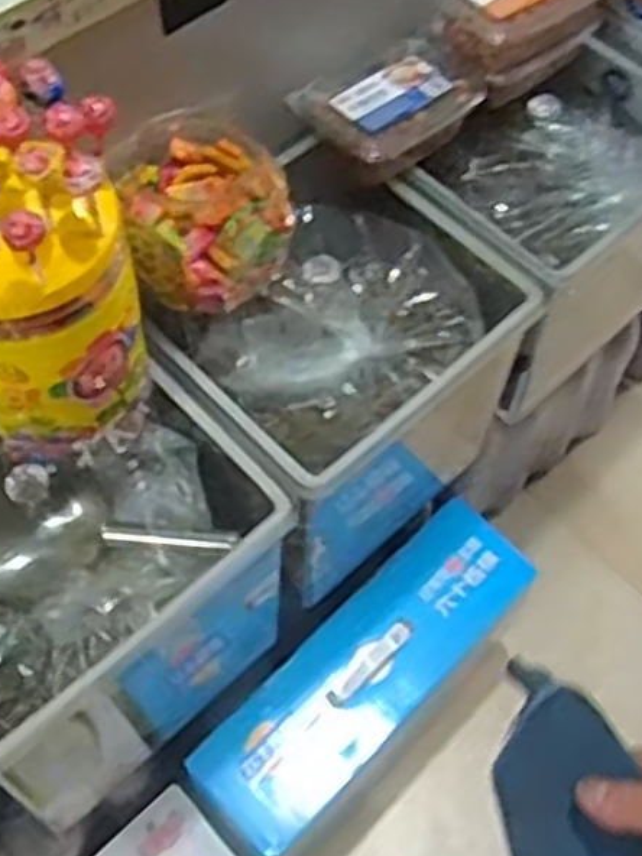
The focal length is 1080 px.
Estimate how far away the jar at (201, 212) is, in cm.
88.8
